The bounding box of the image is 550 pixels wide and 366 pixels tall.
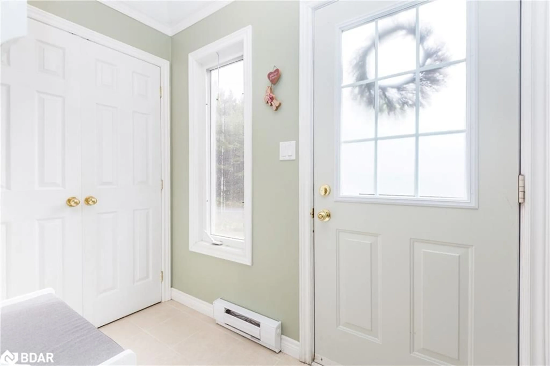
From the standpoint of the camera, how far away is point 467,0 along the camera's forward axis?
107 centimetres

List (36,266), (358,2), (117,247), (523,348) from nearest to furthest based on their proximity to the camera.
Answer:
(523,348)
(358,2)
(36,266)
(117,247)

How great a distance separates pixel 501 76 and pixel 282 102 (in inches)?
40.1

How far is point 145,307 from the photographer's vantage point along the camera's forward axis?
2.12 m

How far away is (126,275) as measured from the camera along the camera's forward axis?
200cm

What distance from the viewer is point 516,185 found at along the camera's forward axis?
993mm

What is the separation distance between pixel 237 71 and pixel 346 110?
104cm

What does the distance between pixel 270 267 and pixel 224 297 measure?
530 millimetres

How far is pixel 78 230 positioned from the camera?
175cm

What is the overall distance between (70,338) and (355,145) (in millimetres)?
1348

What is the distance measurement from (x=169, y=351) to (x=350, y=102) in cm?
181

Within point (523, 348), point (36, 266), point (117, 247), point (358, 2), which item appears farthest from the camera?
point (117, 247)

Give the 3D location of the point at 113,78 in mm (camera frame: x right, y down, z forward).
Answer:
(-1193, -770, 1909)

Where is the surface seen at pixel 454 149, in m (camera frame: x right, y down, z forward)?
(0.77, -0.15, 1.11)

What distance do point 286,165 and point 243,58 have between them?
0.82 metres

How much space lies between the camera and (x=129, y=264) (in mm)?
2021

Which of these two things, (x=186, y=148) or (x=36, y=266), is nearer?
(x=36, y=266)

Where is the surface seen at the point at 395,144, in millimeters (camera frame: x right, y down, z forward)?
(581, -184, 1243)

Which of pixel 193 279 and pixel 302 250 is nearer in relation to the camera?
pixel 302 250

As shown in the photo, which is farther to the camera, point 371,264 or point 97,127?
point 97,127

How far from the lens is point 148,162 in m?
2.11

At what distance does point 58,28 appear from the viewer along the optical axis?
64.6 inches

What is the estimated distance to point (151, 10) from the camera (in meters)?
2.04
